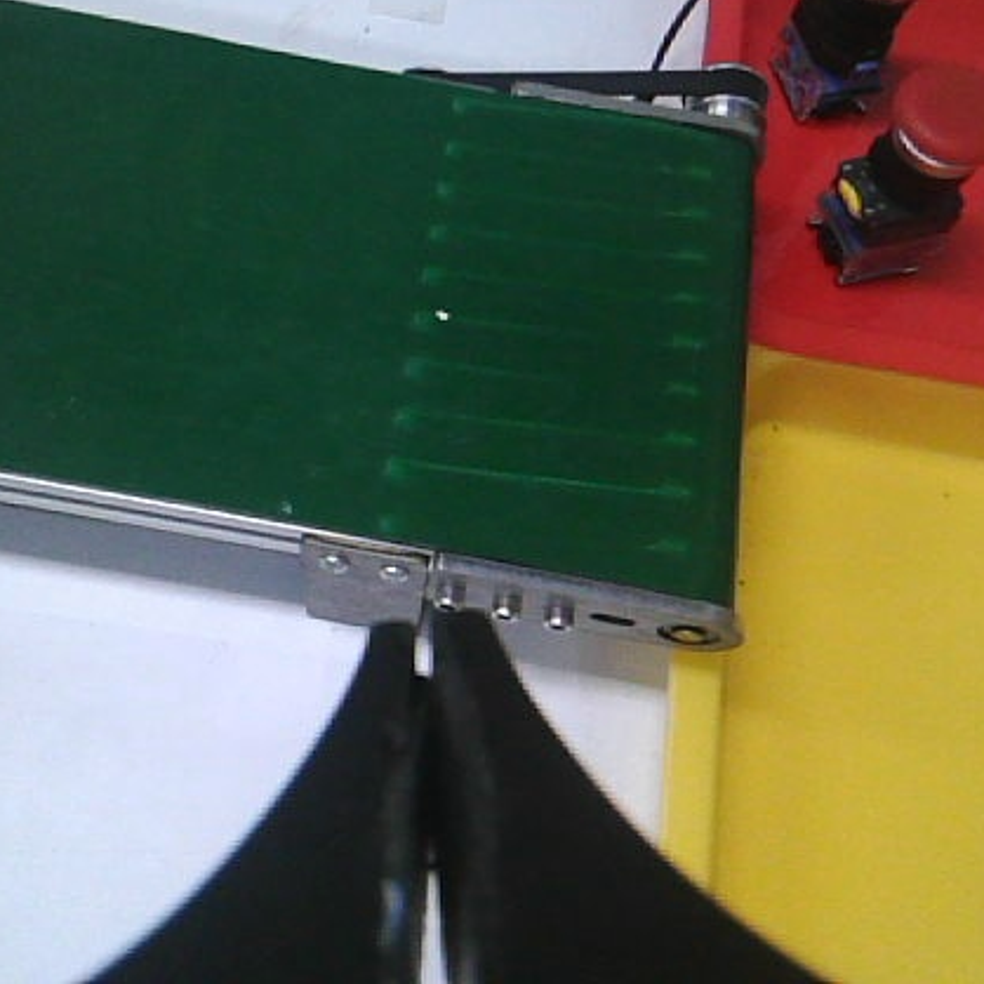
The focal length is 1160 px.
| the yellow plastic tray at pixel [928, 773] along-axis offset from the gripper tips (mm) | 184 |
